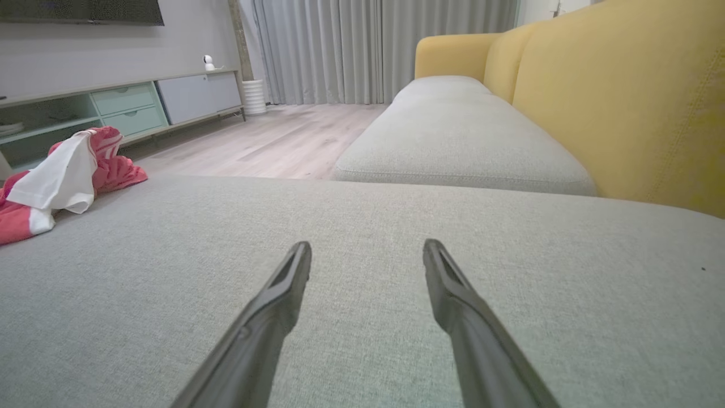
distance the point at [412, 191] to the low cabinet at [141, 102] (millimeters): 2353
farthest of the low cabinet at [141, 102] and the point at [401, 259]: low cabinet at [141, 102]
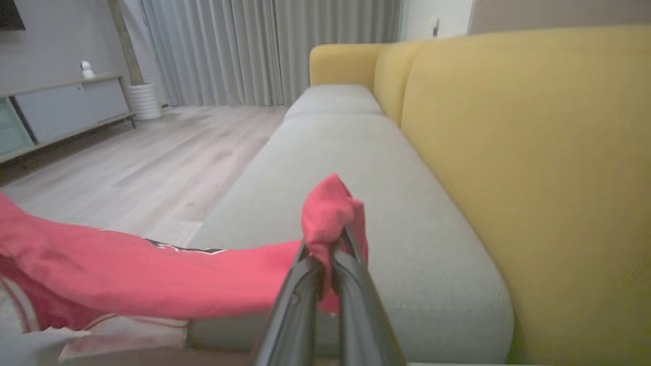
distance the wooden floor at [168, 148] to the sofa at [356, 152] (millimeters): 1784
farthest of the point at [263, 100] and the point at [412, 194]: point at [263, 100]
